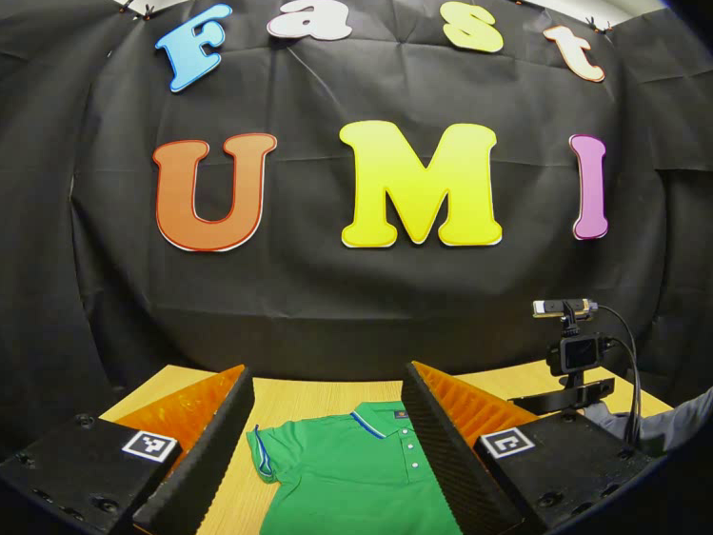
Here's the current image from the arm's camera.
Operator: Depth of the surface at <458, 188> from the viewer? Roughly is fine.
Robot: Approximately 58 centimetres
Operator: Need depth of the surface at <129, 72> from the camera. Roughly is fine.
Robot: Approximately 49 centimetres
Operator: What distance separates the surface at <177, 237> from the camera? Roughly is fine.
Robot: Approximately 59 centimetres
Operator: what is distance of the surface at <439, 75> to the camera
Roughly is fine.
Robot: Approximately 56 centimetres
